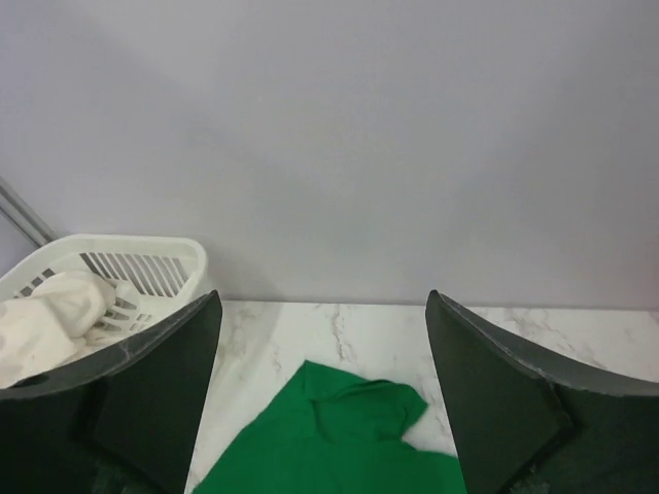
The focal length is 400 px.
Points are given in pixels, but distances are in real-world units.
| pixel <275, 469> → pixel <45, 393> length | 0.478 meters. |
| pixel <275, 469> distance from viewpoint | 0.475 meters. |
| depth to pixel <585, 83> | 0.332 meters. |
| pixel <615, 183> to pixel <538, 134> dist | 0.096 meters. |
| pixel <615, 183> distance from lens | 0.390 meters. |
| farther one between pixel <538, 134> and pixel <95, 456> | Pixel <538, 134>. |
